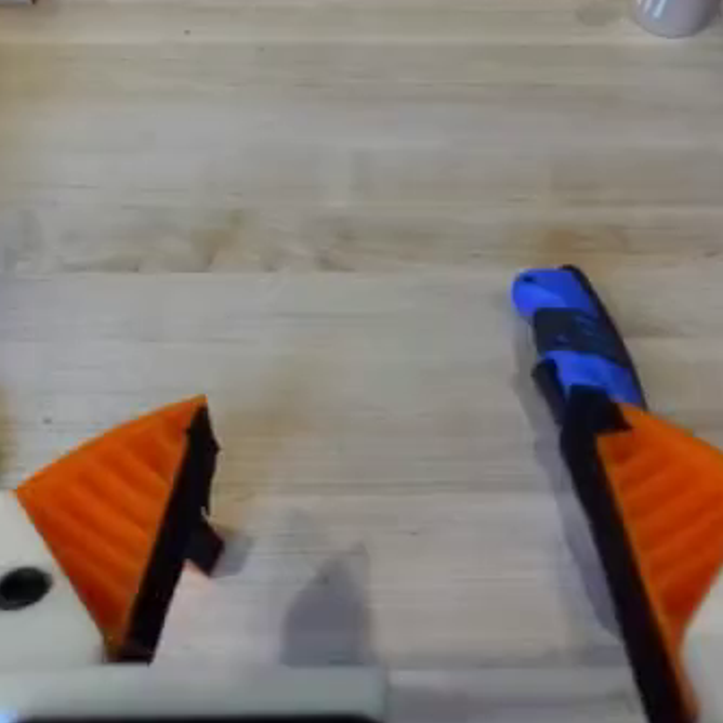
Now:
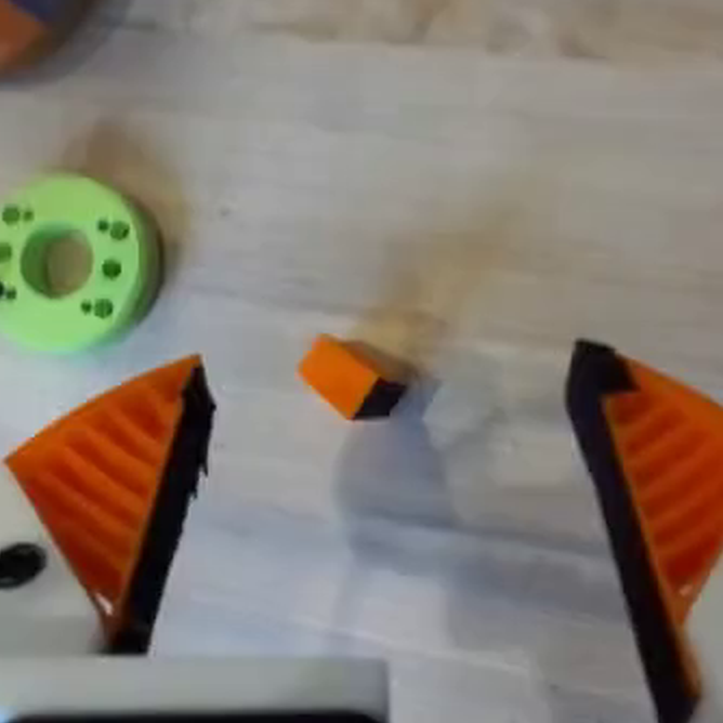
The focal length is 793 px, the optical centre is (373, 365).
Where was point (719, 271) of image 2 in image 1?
[462, 412]
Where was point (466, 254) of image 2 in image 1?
[264, 426]
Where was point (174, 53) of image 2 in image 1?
out of view
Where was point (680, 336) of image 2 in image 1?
[443, 466]
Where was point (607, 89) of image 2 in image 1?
[355, 292]
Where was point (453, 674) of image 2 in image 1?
out of view
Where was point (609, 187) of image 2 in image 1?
[369, 361]
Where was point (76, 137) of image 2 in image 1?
out of view
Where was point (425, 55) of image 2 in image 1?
[211, 280]
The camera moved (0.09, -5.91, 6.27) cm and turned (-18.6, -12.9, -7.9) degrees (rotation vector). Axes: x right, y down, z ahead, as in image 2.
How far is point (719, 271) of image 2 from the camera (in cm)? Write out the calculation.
Match in image 1: (462, 412)
Lens distortion: small
Corrected for the turn = (462, 412) rotated by (18.6, 12.9, 7.9) degrees = (669, 171)
Shift in y = 171 - 271 = -100 px
Pixels from centre = 171 - 365 = -194 px
Depth = (focal length * move down - pixels from centre * move ahead) / shift = (793 * (-5.91) - (-194) * 6.27) / (-100) = (-4686.63 - (-1216.38)) / (-100) = -3470.25 / (-100) = 34.7 cm
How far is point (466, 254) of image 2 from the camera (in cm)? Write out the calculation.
Match in image 1: (264, 426)
Lens distortion: small
Corrected for the turn = (264, 426) rotated by (18.6, 12.9, 7.9) degrees = (455, 161)
Shift in y = 161 - 254 = -93 px
Pixels from centre = 161 - 365 = -204 px
Depth = (focal length * move down - pixels from centre * move ahead) / shift = (793 * (-5.91) - (-204) * 6.27) / (-93) = (-4686.63 - (-1279.08)) / (-93) = -3407.55 / (-93) = 36.6 cm
